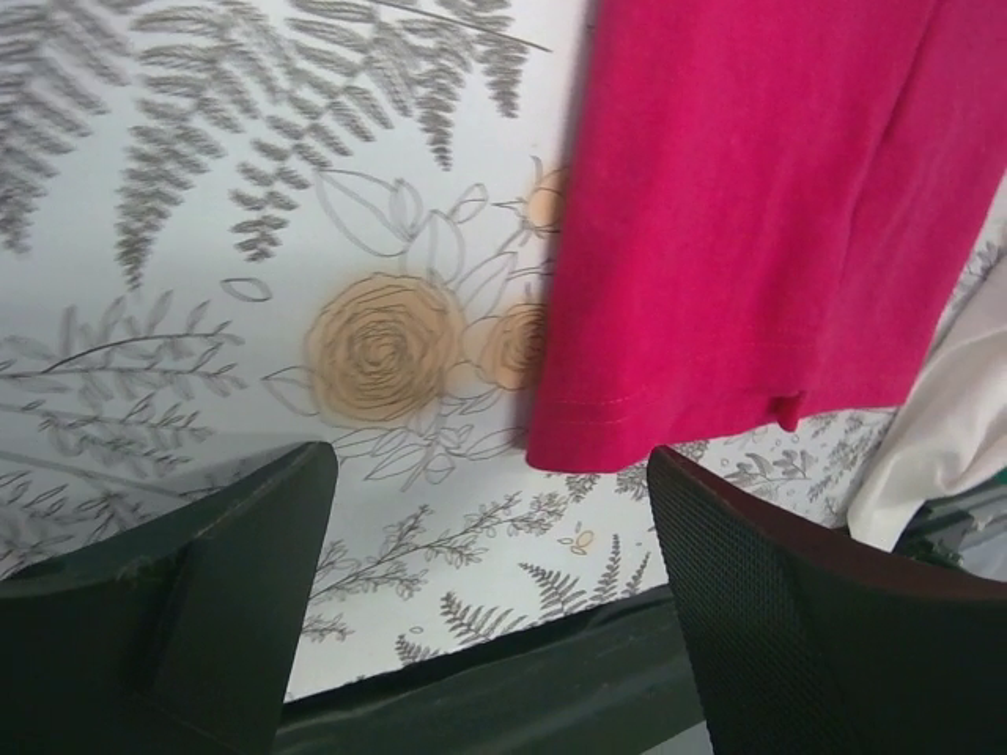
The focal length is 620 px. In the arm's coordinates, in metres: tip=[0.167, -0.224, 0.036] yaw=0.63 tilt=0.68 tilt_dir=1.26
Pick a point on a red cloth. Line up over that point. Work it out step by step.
Red cloth: at (789, 161)
Going straight down, the gripper lands at: (440, 416)
Gap right in the image ≈ 0.114 m
Gap up in the image ≈ 0.058 m
Image right, in the arm's axes = (cos(yaw), sin(yaw)) = (cos(0.63), sin(0.63)) = (0.808, 0.589)
Image up, in the arm's axes = (-sin(yaw), cos(yaw)) = (-0.589, 0.808)
Move = gap right · image right + gap up · image up = 0.114 · (0.808, 0.589) + 0.058 · (-0.589, 0.808) = (0.058, 0.114) m
Goal = tip + move = (0.167, -0.224) + (0.058, 0.114) = (0.225, -0.110) m
Length of the move = √(0.058² + 0.114²) = 0.128 m
Lined up to begin with (within 0.02 m)? 0.128 ≥ 0.02, so no
